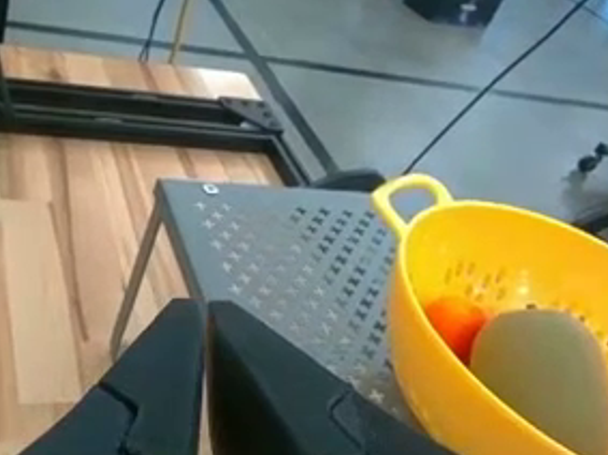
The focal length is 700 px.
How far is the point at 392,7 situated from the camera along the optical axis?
4439 millimetres

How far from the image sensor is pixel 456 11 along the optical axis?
14.792 feet

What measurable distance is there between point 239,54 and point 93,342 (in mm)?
2775

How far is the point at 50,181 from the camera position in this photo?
59.6cm

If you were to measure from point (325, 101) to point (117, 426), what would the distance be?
9.932 feet

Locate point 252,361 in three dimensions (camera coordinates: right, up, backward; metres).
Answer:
(-0.006, -0.016, -0.083)

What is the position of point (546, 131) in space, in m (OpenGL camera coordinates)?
(1.116, 0.458, -3.613)

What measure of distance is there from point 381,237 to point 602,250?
115mm

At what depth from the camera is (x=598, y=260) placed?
362 mm

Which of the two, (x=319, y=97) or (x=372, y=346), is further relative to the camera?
(x=319, y=97)

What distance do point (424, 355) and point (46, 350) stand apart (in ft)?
0.95

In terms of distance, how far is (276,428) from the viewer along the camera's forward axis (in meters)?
0.07

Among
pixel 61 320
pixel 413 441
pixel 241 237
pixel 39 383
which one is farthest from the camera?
pixel 61 320

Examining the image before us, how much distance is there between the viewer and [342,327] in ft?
1.17

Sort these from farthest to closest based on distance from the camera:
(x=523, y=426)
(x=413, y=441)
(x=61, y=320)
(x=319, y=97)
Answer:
(x=319, y=97), (x=61, y=320), (x=523, y=426), (x=413, y=441)

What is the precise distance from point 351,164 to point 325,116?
331 mm

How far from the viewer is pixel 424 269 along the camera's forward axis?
33.4 centimetres

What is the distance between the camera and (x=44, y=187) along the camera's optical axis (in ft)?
1.93

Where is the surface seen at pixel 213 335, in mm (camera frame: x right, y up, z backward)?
(-12, -14, -91)

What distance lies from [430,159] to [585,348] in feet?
8.88

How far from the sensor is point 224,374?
3.47 inches

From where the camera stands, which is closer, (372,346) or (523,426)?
(523,426)

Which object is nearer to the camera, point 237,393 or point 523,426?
point 237,393
